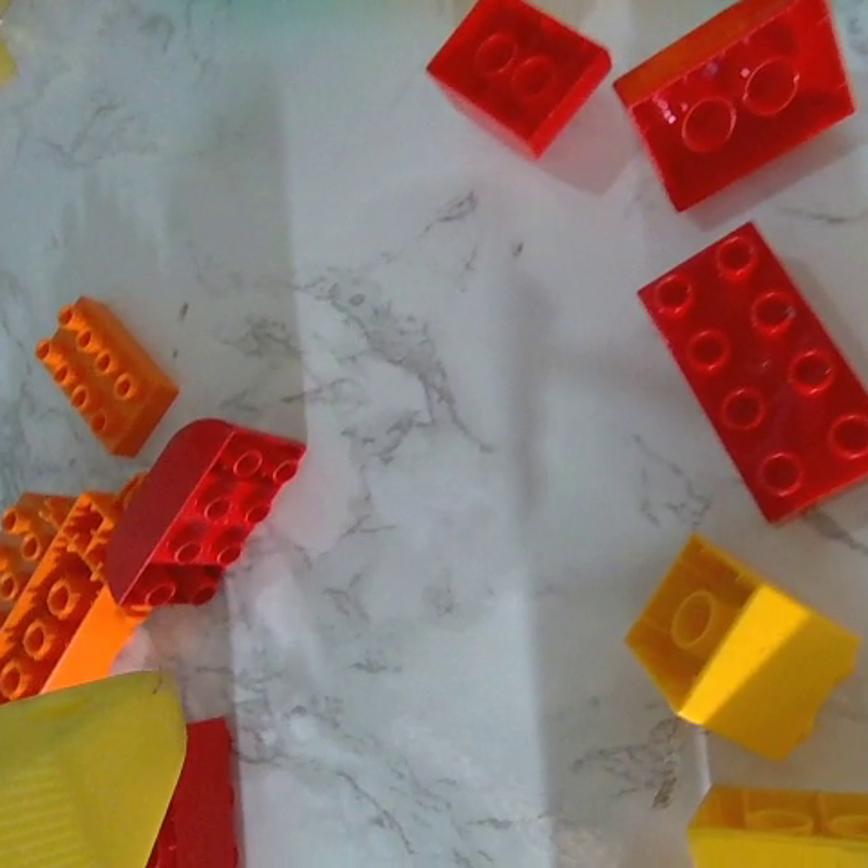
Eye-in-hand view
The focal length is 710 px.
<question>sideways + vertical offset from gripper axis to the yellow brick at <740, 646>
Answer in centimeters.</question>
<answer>Right by 4.1 centimeters, down by 2.3 centimeters</answer>
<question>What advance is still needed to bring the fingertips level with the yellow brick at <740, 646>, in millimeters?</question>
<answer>Approximately 41 millimeters</answer>
